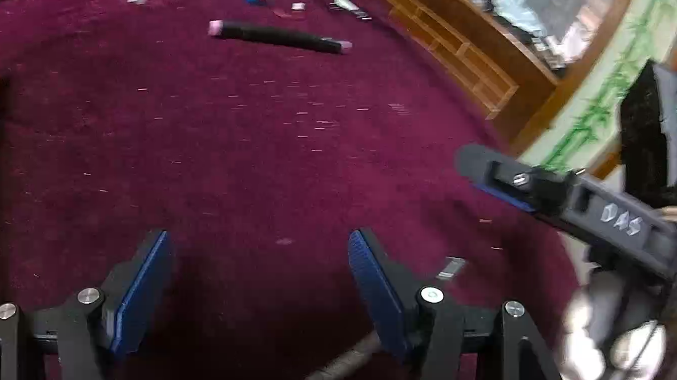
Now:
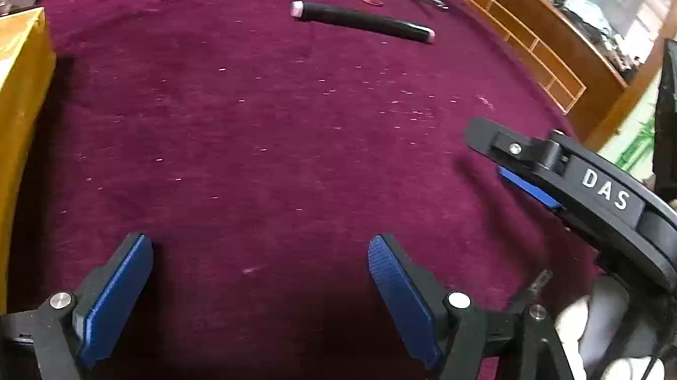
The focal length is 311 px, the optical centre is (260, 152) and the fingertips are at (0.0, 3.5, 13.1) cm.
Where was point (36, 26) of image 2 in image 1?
out of view
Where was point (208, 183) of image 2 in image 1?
[127, 194]
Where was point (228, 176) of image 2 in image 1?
[145, 187]
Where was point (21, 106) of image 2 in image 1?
out of view
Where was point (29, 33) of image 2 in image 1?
out of view
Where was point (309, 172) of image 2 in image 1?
[217, 181]
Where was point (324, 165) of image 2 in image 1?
[232, 174]
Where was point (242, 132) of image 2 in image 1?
[157, 147]
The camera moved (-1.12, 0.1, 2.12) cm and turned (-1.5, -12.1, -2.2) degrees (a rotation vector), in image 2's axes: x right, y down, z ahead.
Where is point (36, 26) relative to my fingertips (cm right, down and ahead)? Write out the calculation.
Same point in image 1: out of view, so can't triangulate
Depth ~ 13.9 cm
Right of the camera ~ -13.4 cm
Down from the camera ~ -7.6 cm
From the fingertips = (right, down, depth) - fingertips = (-13.4, -7.6, 13.9) - (0.0, 3.5, 13.1) = (-13.4, -11.1, 0.8) cm
Would closing now pinch that exact spot? no
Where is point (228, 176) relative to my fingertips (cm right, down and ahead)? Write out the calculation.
Same point in image 1: (145, 187)
Lens distortion: too large to triangulate
Depth ~ 14.4 cm
Right of the camera = (x - centre x) * depth / focal length = (228 - 260) * 14.4 / 311 = -1.5 cm
Down from the camera = (y - centre y) * depth / focal length = (176 - 152) * 14.4 / 311 = 1.1 cm
From the fingertips = (right, down, depth) - fingertips = (-1.5, 1.1, 14.4) - (0.0, 3.5, 13.1) = (-1.5, -2.4, 1.3) cm
Would closing now pinch that exact spot? no
